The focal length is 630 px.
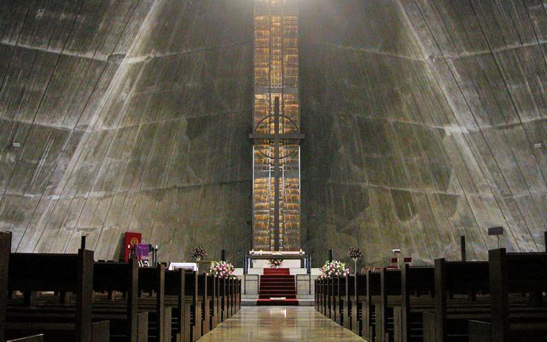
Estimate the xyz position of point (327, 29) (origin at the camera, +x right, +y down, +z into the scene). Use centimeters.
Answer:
(151, -398, 1786)

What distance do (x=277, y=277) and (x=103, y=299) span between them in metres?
10.0

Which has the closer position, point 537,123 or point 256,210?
point 537,123

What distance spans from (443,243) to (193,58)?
831 centimetres

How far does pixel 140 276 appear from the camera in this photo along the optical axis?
164 inches

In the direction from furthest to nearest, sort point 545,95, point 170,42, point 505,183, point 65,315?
1. point 170,42
2. point 505,183
3. point 545,95
4. point 65,315

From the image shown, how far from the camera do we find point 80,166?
14844 millimetres

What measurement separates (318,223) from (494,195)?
5.52 metres

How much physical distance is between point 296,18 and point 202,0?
3.18 meters

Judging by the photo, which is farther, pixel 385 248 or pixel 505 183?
pixel 385 248

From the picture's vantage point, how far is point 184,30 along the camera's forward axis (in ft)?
54.4

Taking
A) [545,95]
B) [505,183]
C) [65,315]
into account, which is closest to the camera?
[65,315]

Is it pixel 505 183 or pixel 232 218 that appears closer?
pixel 505 183

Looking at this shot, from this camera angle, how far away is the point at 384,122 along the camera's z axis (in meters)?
17.3

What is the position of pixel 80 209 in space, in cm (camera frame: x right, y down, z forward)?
(-482, 97, 1591)

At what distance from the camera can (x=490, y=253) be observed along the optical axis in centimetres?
276

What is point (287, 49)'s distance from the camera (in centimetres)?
1872

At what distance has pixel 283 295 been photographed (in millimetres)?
15352

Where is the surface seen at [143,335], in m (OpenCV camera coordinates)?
(-0.80, 1.00, 3.88)

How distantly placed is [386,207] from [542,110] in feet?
21.3

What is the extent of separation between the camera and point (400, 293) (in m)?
5.21

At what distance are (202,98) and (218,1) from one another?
8.81 ft

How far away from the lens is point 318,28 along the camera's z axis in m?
18.1
